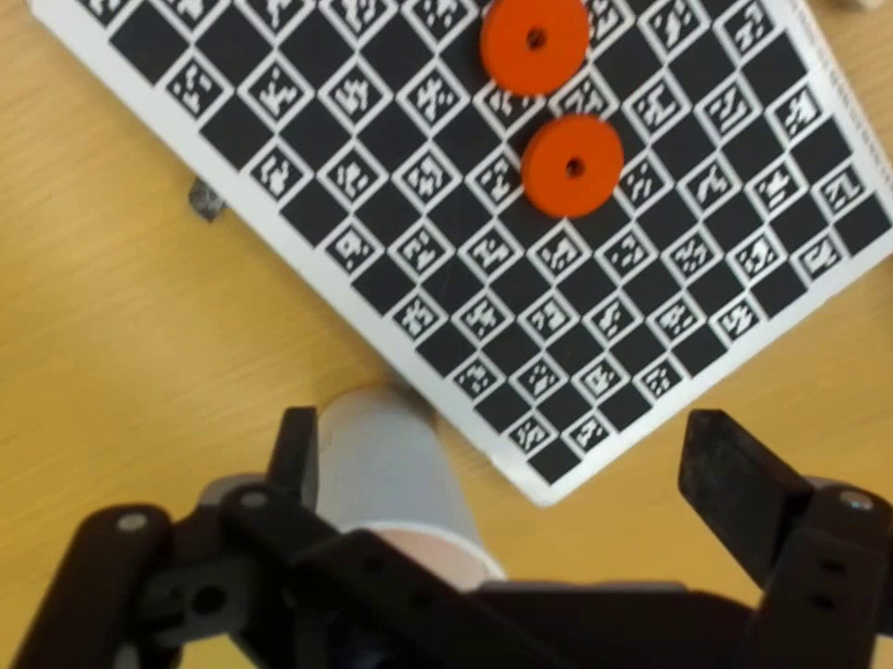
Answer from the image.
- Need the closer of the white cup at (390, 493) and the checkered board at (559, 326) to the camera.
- the white cup
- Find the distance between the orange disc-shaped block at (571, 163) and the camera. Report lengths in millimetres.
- Somewhere near 258 mm.
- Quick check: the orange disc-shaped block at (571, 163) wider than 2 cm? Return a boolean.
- True
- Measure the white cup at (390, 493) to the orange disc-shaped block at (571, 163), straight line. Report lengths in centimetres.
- About 14.0 cm apart.
